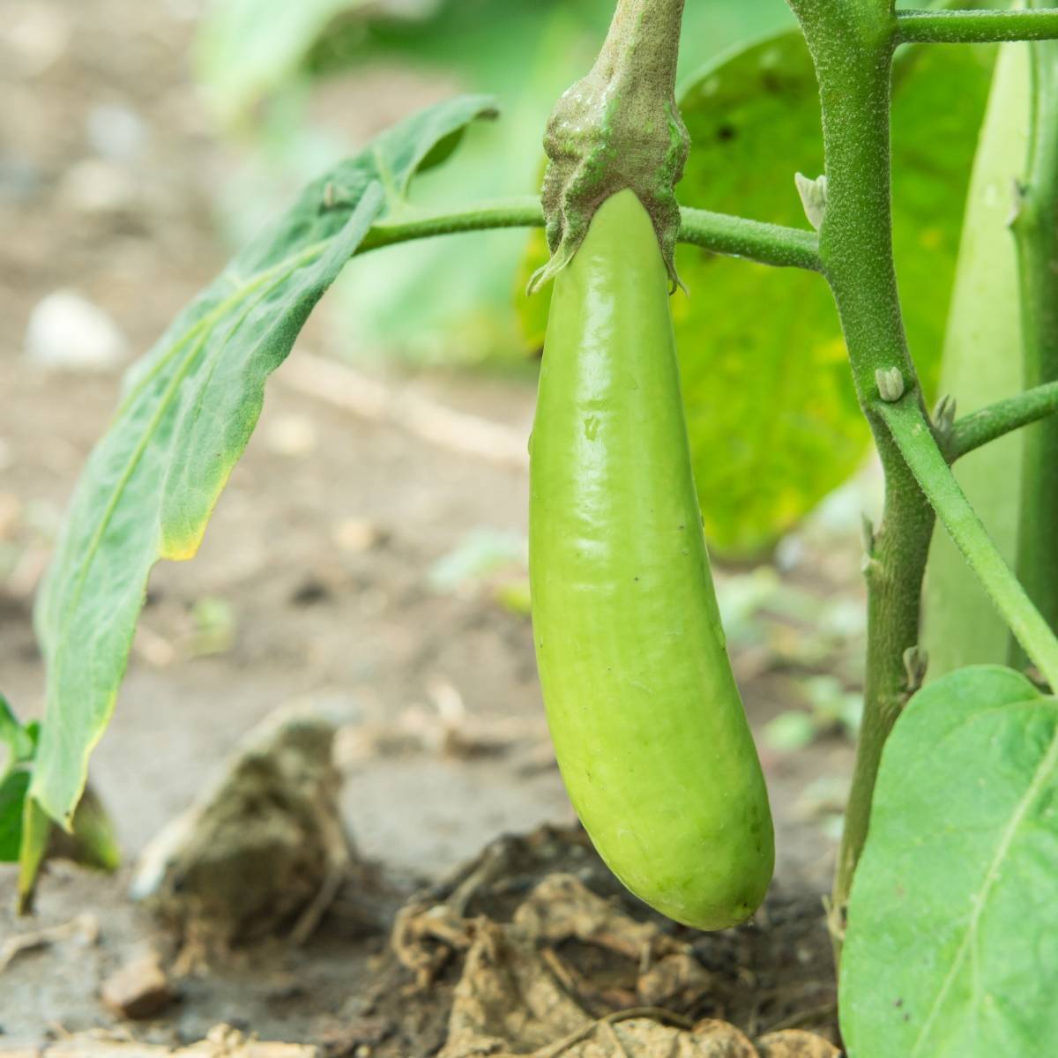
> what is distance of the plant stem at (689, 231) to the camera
About 45.5 cm.
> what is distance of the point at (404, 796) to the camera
About 76.8 cm.
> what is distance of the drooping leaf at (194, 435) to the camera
About 46.8 cm.
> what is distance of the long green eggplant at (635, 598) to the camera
About 41.4 cm.
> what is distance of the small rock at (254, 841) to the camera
About 62.8 cm.
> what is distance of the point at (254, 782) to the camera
About 64.1 cm.
